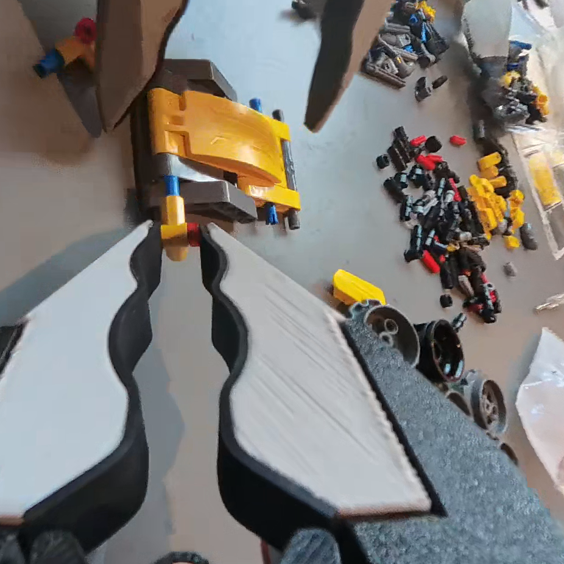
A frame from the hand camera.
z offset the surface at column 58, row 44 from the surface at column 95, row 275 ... 45 mm
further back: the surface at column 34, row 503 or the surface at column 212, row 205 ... the surface at column 212, row 205
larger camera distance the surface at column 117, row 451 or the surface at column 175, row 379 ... the surface at column 175, row 379
